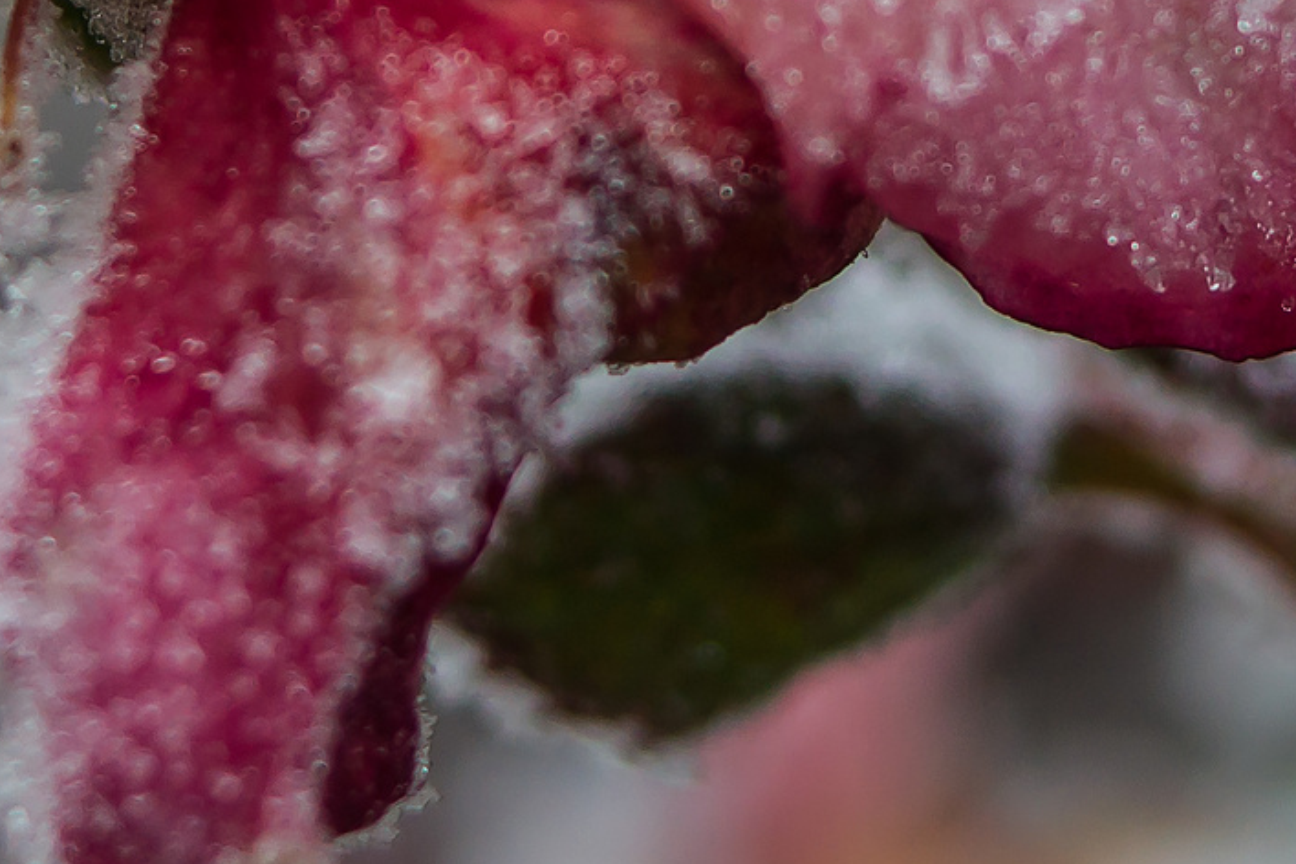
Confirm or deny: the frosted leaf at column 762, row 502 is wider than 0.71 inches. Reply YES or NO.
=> NO.
